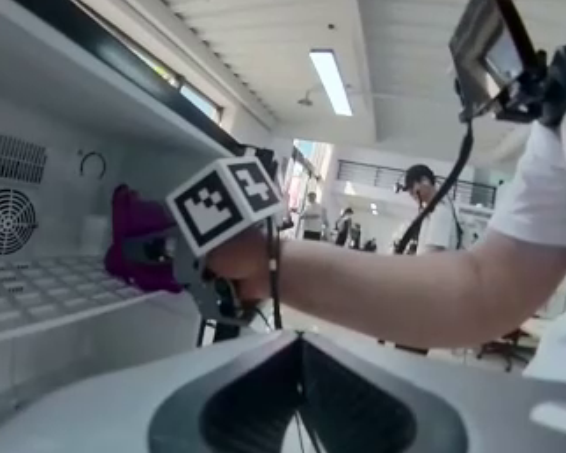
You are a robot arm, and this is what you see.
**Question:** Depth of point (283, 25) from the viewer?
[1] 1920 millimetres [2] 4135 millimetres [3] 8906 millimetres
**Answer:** [1]

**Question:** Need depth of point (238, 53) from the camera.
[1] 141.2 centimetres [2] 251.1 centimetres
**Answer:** [2]

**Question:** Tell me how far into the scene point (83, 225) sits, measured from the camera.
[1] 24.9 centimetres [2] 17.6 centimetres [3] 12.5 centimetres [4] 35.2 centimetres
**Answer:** [4]

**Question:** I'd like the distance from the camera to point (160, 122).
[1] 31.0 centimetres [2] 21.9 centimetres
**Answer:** [2]

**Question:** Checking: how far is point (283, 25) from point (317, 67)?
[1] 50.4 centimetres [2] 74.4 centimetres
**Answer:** [1]

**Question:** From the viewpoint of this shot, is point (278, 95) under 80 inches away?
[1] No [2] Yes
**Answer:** [1]

